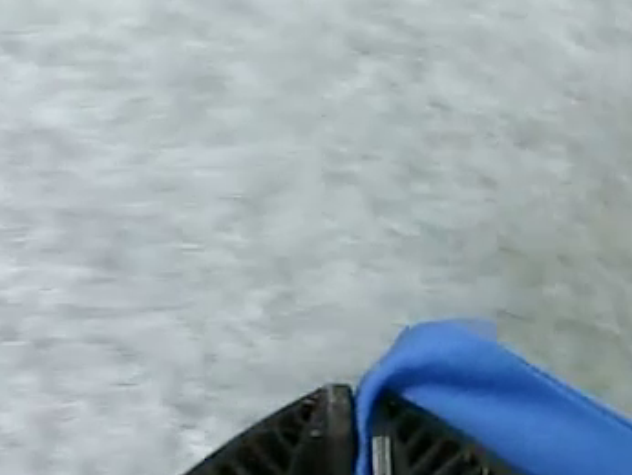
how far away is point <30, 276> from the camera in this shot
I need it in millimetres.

219 mm

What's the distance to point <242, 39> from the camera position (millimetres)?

225 mm

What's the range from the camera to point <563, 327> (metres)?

0.21 m

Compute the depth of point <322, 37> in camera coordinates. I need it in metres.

0.23 m

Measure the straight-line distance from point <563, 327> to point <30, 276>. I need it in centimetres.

14 cm

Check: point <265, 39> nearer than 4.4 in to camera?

no

